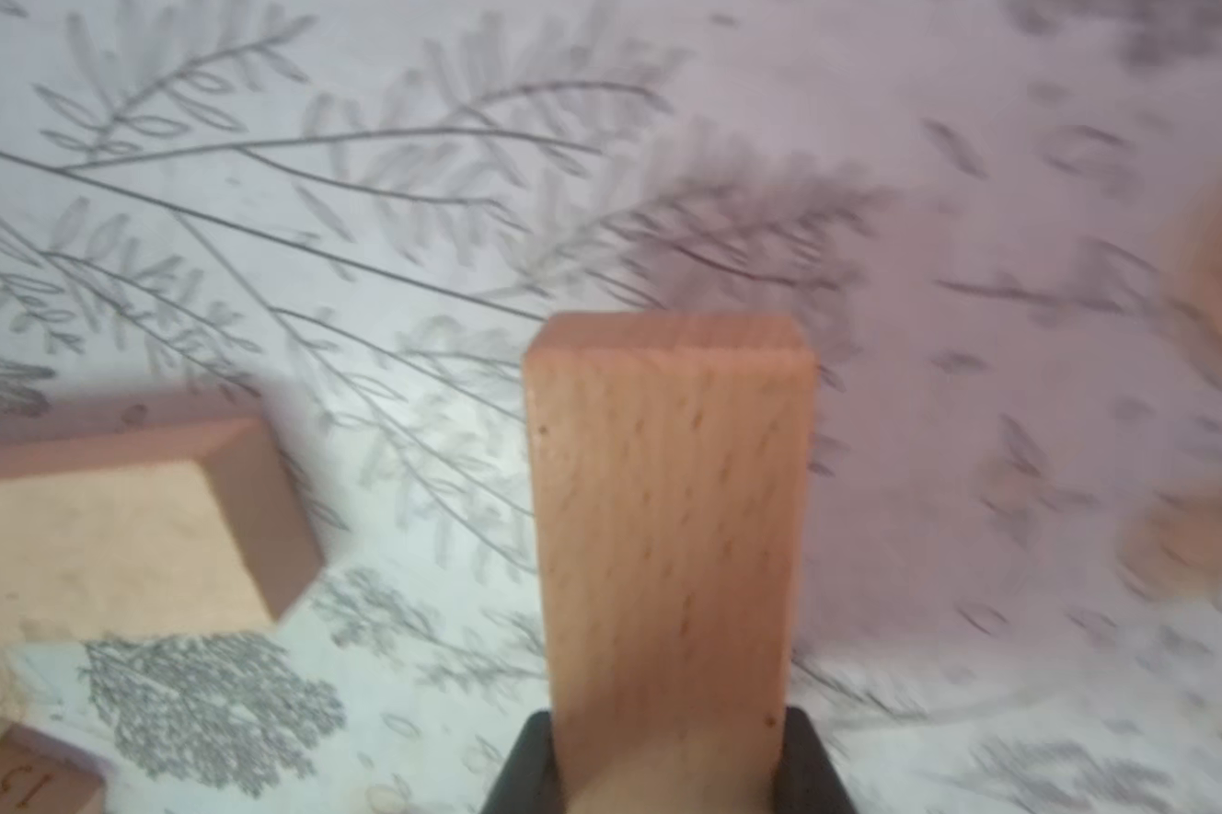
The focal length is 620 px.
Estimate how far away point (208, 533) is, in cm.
9.3
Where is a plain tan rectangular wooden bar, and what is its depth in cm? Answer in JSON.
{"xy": [143, 533], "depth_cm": 9.4}
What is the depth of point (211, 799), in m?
0.14
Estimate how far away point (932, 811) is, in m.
0.12
